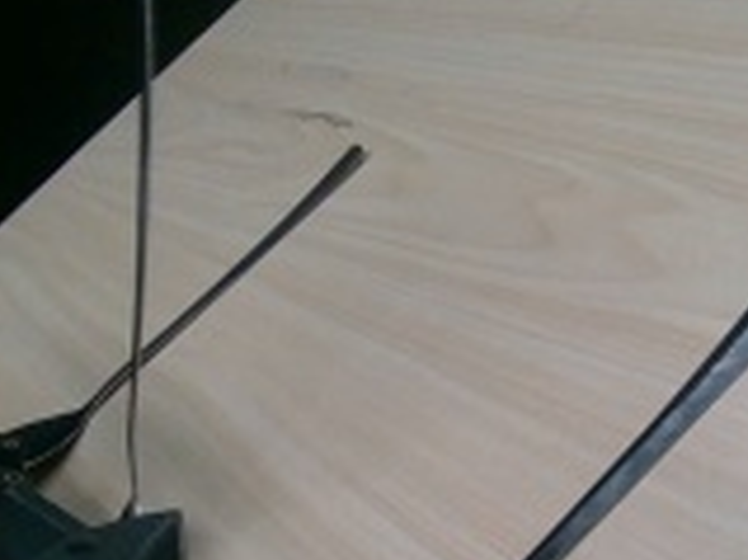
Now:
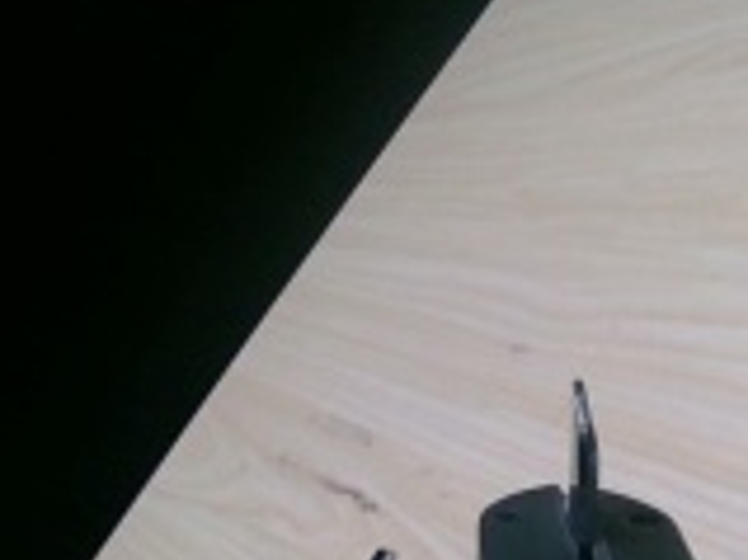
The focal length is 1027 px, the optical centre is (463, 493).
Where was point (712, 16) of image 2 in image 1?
out of view
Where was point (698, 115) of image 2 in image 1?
out of view
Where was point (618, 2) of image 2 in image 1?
out of view
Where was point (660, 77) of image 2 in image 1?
out of view
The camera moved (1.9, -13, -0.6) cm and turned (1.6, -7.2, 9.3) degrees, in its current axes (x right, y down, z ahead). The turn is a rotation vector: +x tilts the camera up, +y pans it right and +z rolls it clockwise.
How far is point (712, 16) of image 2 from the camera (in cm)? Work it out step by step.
Match in image 1: out of view, so can't triangulate
Depth by eye: about 43.0 cm
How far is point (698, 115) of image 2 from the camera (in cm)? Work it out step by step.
Match in image 1: out of view, so can't triangulate
Depth by eye: about 39.8 cm
